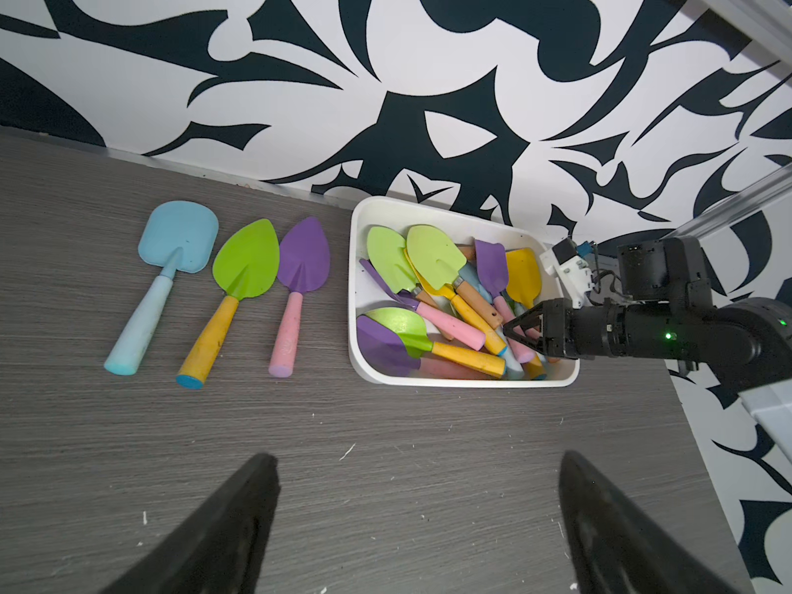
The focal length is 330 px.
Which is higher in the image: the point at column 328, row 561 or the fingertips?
The fingertips

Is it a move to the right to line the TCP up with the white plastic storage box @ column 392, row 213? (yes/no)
No

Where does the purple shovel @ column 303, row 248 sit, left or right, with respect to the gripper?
Left

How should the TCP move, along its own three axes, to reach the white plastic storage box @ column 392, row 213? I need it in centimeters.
2.5 cm to the left / 4.3 cm down / 41.7 cm forward

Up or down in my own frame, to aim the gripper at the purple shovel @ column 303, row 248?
Down

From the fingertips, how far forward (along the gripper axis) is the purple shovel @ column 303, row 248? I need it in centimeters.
37.3 cm

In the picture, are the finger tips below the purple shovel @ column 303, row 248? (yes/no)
Yes

